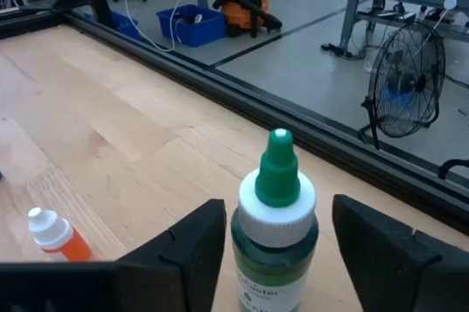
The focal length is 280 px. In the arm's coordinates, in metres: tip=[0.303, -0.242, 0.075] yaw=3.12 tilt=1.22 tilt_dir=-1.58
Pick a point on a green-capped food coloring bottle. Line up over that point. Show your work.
Green-capped food coloring bottle: at (277, 227)
Spot straight below the gripper: (281, 205)
Offset right in the picture ≈ -0.003 m
Offset up in the picture ≈ -0.015 m
Picture right, in the arm's axes = (cos(yaw), sin(yaw)) = (cos(3.12), sin(3.12)) = (-1.000, 0.022)
Picture up, in the arm's axes = (-sin(yaw), cos(yaw)) = (-0.022, -1.000)
Move = offset right × picture right + offset up × picture up = -0.003 × (-1.000, 0.022) + (-0.015) × (-0.022, -1.000) = (0.003, 0.015) m
Target = tip + move = (0.303, -0.242) + (0.003, 0.015) = (0.306, -0.227) m
Length of the move = √(0.003² + 0.015²) = 0.015 m
Lined up to begin with (within 0.02 m)? 0.015 < 0.02, so yes
